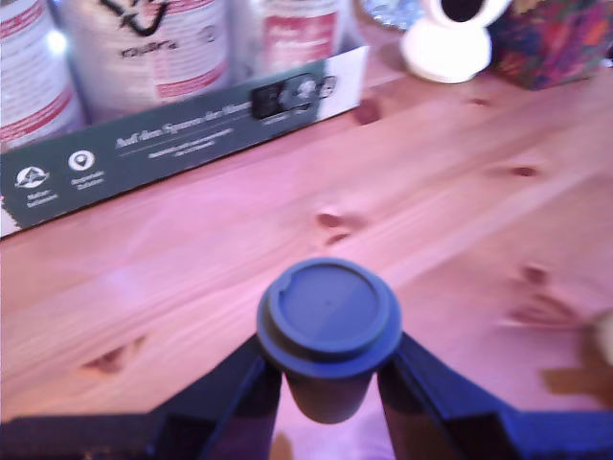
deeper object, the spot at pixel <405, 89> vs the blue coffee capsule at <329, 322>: spot at pixel <405, 89>
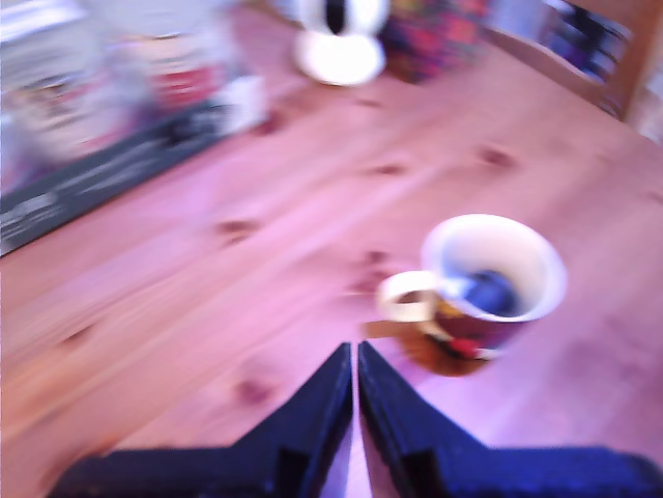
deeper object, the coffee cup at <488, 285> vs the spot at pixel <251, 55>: spot at pixel <251, 55>
